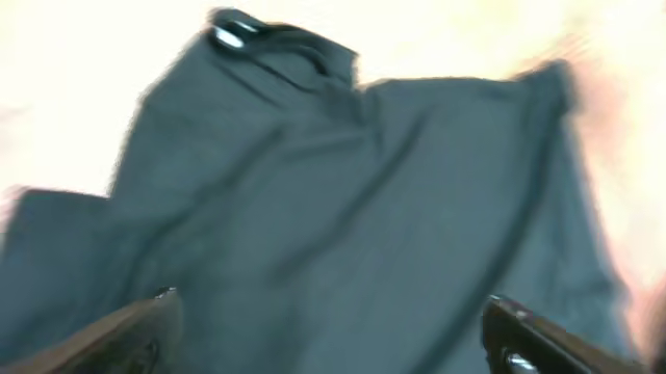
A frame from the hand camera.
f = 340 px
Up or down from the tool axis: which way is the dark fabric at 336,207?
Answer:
down
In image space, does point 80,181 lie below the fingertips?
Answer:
no
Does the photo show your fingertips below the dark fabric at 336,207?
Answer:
yes
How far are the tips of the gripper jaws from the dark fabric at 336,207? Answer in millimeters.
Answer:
219 millimeters
